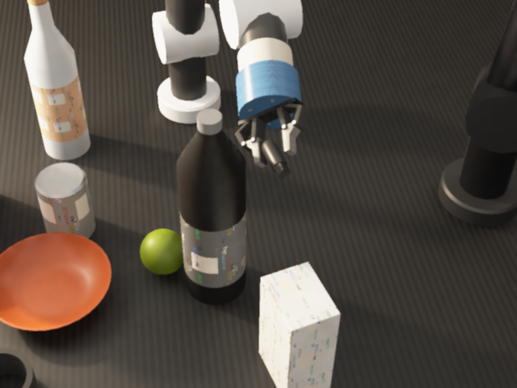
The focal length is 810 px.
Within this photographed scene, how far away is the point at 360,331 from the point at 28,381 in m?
0.45

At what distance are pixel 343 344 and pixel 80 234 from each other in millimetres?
425

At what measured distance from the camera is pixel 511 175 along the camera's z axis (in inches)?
49.31

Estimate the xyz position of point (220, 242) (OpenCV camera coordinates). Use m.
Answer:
(-0.049, 0.063, 1.056)

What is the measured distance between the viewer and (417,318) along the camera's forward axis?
1138mm

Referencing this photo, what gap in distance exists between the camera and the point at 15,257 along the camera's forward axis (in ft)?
3.87

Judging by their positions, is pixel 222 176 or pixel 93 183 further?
pixel 93 183

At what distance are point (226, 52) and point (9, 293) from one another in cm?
67.3

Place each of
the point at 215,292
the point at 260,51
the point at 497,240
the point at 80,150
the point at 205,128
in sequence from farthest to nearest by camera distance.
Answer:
the point at 80,150 → the point at 497,240 → the point at 215,292 → the point at 260,51 → the point at 205,128

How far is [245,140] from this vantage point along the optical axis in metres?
1.04

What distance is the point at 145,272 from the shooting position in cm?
119.0

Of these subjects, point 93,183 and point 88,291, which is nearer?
point 88,291

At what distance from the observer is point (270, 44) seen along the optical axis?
1.04m

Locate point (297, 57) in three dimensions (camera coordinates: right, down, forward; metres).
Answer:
(0.077, -0.266, 1.577)

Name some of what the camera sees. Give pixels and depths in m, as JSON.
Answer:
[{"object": "box", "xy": [297, 328], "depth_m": 0.928}, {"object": "bowl", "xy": [52, 280], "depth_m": 1.172}]

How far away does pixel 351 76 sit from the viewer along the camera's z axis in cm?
153.7

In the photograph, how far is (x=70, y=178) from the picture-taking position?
1.17 metres

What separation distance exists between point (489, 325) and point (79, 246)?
23.68 inches
